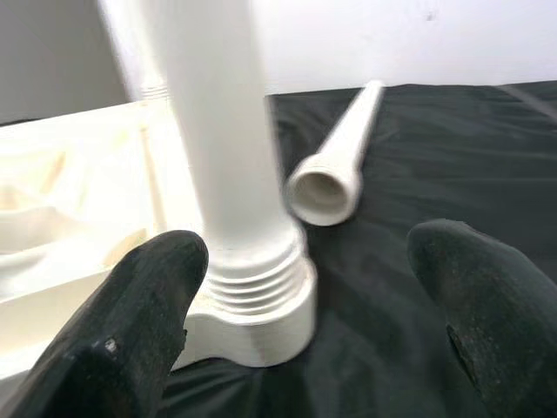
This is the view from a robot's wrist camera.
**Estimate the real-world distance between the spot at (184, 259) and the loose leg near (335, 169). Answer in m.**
roughly 0.181 metres

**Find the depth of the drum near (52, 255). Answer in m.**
not in the image

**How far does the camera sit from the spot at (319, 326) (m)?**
roughly 0.193 metres

